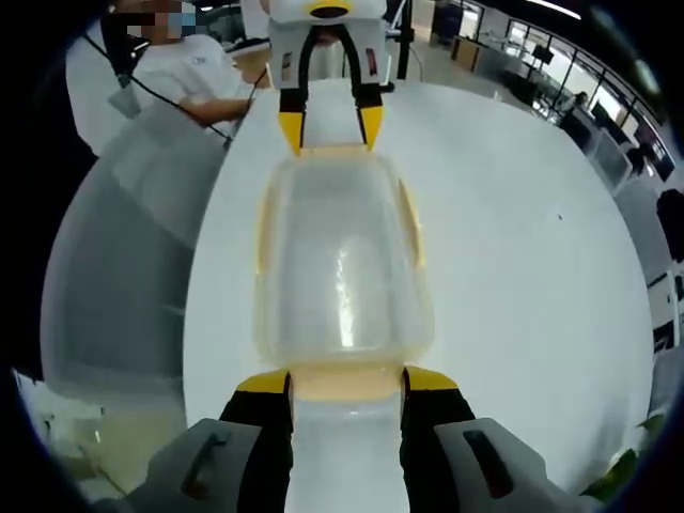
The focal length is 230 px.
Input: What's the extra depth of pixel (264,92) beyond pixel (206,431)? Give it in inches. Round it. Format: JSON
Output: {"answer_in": 16}
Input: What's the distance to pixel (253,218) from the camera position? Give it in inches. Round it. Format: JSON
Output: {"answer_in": 10}
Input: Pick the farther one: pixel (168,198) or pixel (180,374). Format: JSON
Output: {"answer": "pixel (168,198)"}
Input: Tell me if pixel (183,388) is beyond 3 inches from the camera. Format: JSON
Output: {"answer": true}
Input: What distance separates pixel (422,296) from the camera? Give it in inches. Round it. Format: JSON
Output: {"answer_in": 8}
